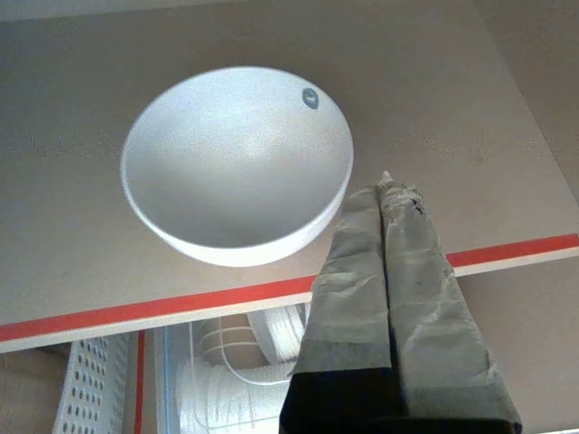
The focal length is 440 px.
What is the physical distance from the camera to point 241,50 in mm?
359

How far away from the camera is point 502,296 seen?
364 mm

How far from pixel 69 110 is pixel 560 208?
1.145 feet

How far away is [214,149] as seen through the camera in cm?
27.5

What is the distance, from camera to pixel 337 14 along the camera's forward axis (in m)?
0.375

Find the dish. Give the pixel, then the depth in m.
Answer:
(237, 165), 0.278 m

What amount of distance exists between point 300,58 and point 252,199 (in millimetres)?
147

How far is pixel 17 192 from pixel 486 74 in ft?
1.125

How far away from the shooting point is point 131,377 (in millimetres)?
638

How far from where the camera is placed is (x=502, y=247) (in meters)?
0.255

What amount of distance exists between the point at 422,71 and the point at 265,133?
0.148 m

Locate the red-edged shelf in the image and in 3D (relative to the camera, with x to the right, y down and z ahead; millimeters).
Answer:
[505, 177], at (145, -26, 277)

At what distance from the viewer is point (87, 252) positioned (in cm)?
28.2

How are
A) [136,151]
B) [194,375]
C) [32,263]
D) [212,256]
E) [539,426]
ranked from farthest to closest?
[194,375]
[539,426]
[32,263]
[136,151]
[212,256]

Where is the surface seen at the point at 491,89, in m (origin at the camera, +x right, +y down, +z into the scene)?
(0.154, -0.097, 0.315)

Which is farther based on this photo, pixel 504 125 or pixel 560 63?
pixel 504 125

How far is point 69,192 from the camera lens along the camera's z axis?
305mm

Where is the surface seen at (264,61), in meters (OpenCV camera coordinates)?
(-0.018, -0.124, 0.353)
